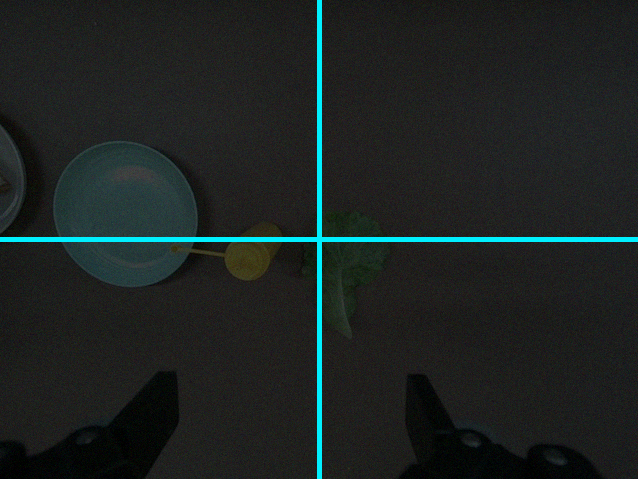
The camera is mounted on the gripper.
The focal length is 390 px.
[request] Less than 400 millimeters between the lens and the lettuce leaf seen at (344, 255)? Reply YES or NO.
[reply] NO
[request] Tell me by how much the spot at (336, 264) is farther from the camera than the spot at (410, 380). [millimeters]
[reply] about 388 millimeters
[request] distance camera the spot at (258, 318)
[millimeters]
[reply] about 570 millimeters
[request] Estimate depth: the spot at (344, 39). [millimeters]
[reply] about 505 millimeters
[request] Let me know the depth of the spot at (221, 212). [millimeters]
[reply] about 546 millimeters
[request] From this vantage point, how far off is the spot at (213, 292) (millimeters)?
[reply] about 565 millimeters
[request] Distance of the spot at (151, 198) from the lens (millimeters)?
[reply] about 541 millimeters
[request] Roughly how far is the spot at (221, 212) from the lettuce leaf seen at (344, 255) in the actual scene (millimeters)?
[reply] about 181 millimeters
